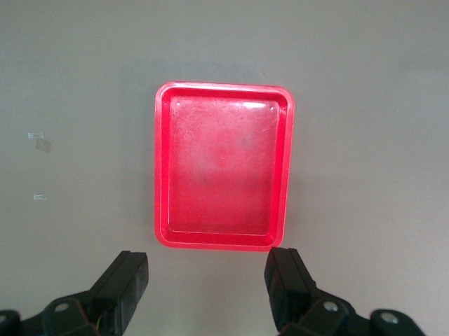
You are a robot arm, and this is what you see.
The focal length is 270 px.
For the red tray, the width is 26.2 cm.
